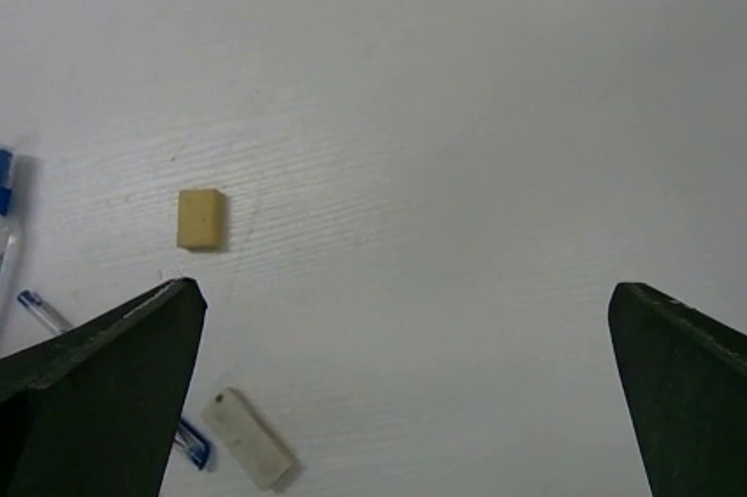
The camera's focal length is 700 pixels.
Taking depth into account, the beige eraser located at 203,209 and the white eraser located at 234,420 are 11.4 centimeters apart.
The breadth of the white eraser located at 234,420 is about 2.4 centimeters.
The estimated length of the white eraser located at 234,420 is 5.4 centimeters.
